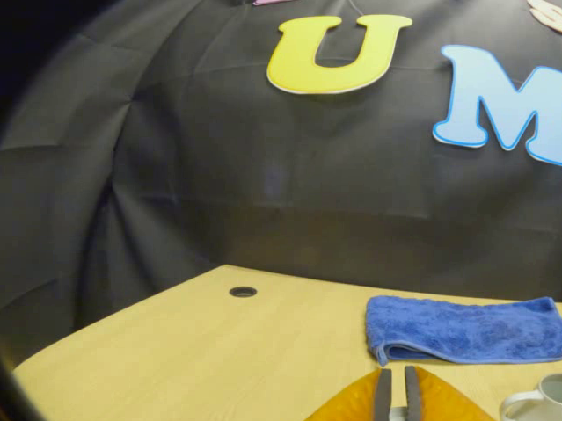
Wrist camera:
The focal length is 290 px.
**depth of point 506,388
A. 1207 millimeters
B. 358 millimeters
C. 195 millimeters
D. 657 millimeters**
C

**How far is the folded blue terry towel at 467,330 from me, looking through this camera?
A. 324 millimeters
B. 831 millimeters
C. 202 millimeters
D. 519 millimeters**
A

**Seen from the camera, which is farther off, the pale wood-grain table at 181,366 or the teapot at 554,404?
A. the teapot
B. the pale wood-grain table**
B

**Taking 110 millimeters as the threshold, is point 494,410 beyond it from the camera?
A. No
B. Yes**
B

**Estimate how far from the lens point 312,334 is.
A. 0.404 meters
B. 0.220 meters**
A

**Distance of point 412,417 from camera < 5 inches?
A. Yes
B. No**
A

